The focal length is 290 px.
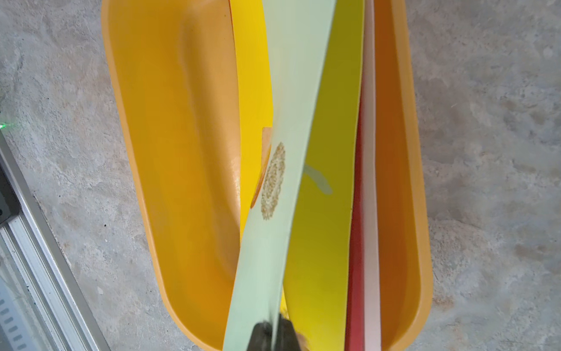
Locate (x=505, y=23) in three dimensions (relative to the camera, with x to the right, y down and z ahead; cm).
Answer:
(13.7, -8.6, 17.8)

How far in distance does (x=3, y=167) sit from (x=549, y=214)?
0.488m

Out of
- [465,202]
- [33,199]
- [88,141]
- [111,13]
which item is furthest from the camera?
[33,199]

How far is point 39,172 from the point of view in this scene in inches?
11.57

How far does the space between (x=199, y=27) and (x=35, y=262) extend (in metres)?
0.304

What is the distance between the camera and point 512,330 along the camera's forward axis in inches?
8.12

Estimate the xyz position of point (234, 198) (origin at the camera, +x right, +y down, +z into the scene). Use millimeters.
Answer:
(-39, 18, 241)

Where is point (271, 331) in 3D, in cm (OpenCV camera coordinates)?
(-0.3, 4.2, 8.5)

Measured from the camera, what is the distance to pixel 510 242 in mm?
197

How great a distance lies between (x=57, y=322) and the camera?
1.057ft

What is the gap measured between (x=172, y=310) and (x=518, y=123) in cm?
25.0

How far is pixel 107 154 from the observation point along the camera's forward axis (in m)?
0.269

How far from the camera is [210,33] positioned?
0.728 feet

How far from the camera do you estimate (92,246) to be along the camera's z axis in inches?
11.47

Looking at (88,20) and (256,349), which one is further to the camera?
(88,20)

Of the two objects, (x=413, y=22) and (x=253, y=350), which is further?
(x=413, y=22)

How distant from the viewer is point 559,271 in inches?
7.61

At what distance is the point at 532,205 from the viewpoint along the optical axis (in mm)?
191

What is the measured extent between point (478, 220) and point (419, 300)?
8.7 cm

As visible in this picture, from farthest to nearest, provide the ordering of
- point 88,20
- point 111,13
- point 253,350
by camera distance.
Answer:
point 88,20 → point 111,13 → point 253,350

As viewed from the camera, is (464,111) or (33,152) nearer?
(464,111)

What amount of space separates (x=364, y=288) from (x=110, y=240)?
0.254m

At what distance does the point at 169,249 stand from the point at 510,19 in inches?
10.24
